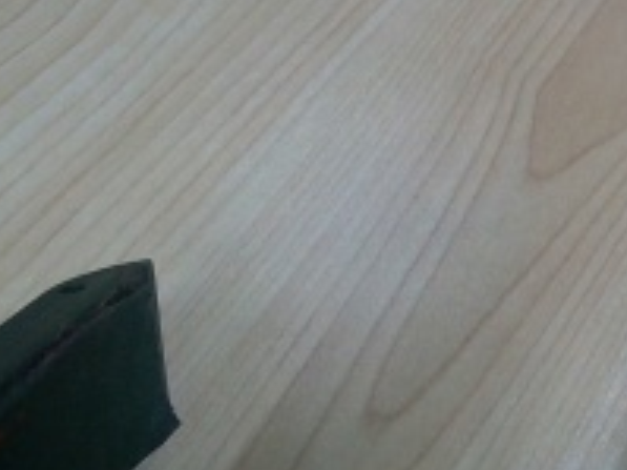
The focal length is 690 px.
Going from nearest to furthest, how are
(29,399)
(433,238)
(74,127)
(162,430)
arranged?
(29,399)
(162,430)
(433,238)
(74,127)

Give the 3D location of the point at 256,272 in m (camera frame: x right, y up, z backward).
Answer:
(-0.010, -0.007, -0.131)

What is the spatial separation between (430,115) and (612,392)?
69mm

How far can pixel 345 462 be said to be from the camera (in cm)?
10.9

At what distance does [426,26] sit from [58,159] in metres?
0.09

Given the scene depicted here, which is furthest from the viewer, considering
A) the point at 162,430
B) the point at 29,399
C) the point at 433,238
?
the point at 433,238

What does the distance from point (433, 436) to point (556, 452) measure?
0.02m

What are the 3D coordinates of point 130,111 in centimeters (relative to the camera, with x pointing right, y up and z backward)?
(-3.8, 2.6, -15.7)

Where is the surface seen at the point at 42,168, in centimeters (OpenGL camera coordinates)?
(-5.5, 1.3, -15.2)

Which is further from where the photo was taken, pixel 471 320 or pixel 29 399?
pixel 471 320

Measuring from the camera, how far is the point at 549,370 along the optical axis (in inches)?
4.44

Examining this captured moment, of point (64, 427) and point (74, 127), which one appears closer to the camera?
point (64, 427)

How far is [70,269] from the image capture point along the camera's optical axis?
13.7 centimetres

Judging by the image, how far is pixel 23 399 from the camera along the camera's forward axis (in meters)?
0.07

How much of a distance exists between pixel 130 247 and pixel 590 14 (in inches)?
4.58

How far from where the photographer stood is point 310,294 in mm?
127

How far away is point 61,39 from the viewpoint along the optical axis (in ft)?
0.57

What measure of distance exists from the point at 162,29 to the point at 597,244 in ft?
0.37

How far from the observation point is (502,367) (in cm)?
11.4

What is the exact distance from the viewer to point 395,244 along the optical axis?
130 mm

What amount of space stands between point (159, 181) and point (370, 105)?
0.05 metres

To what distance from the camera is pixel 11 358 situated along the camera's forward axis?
7.1cm

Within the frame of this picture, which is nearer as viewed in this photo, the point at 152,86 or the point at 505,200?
the point at 505,200
